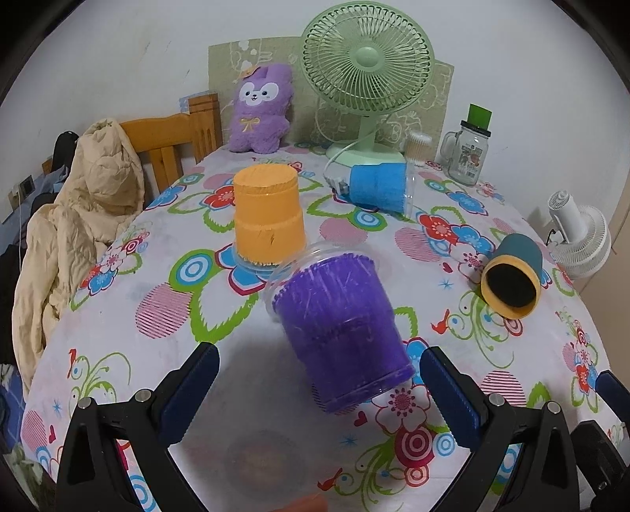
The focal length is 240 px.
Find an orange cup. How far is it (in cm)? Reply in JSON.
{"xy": [268, 219], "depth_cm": 18.3}
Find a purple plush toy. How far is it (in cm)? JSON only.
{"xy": [262, 110], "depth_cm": 40.4}
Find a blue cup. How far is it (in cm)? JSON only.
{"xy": [378, 187], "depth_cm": 27.1}
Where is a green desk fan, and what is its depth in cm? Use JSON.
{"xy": [366, 75], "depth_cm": 26.7}
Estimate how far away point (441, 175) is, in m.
0.460
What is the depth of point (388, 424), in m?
0.126
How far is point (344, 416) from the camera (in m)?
0.130
